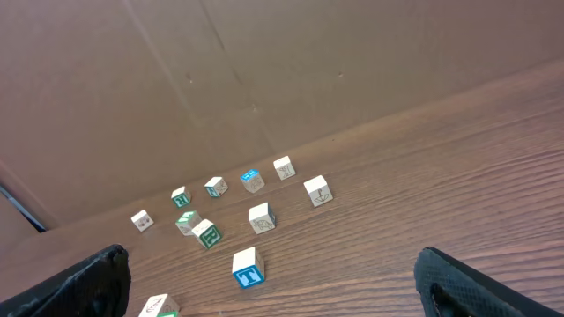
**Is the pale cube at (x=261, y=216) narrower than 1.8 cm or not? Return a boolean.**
false

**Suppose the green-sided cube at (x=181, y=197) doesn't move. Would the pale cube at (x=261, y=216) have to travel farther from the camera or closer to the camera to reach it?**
farther

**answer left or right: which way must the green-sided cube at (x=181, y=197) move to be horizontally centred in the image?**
right

